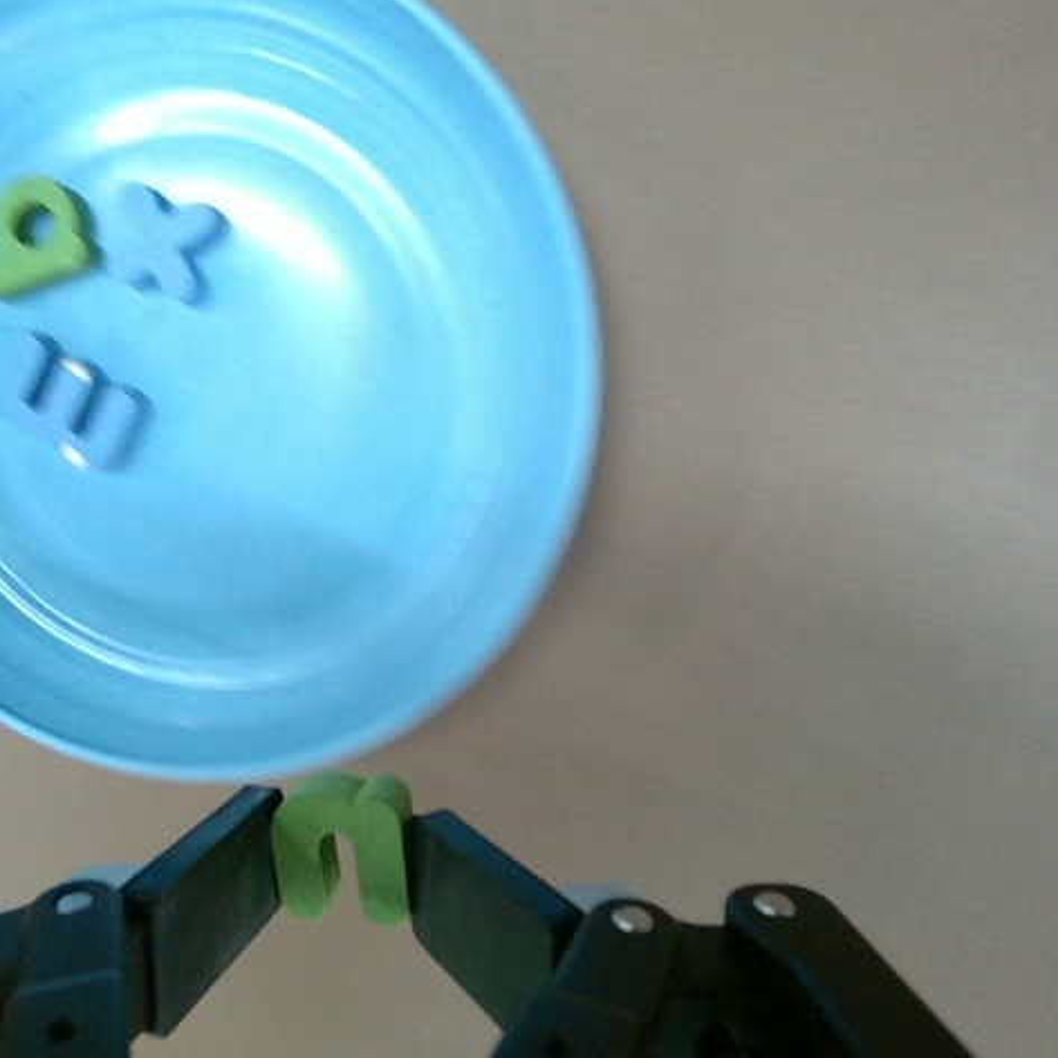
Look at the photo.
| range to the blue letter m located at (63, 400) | 22.0 centimeters. |
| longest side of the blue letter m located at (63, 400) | 3.4 centimeters. |
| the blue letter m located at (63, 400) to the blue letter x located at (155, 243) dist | 4.6 centimeters. |
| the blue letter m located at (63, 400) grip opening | 2.3 centimeters. |
